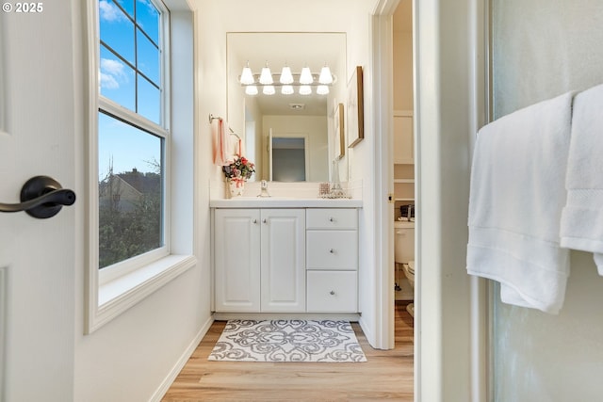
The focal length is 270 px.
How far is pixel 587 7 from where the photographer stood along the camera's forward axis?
1.55 ft

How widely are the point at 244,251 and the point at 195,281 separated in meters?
0.41

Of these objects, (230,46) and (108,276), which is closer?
(108,276)

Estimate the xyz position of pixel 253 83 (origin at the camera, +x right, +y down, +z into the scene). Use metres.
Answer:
(-0.45, -1.11, 2.54)

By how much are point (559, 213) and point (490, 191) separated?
138 mm

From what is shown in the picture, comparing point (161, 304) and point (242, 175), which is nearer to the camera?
point (161, 304)

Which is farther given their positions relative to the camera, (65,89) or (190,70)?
(190,70)

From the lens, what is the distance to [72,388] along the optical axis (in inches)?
19.5

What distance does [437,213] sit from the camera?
2.32 ft

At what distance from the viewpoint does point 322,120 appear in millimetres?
2623

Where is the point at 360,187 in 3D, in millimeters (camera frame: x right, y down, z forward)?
(435, -97, 1978)

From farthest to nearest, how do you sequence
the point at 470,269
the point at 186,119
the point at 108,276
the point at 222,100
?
the point at 222,100 > the point at 186,119 > the point at 108,276 > the point at 470,269

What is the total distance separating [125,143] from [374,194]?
4.29 feet

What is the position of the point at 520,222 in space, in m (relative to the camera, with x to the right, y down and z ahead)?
(0.40, 0.04, 0.49)

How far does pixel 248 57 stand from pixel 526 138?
2575 mm

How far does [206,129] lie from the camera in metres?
1.87

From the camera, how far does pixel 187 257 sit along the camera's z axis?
1531 mm

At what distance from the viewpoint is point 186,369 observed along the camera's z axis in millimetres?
1439

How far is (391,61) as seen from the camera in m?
1.61

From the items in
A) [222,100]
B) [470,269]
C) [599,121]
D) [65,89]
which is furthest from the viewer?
[222,100]

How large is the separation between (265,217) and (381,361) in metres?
1.15

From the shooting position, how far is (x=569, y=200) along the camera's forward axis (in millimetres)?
394

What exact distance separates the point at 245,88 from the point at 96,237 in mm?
2111
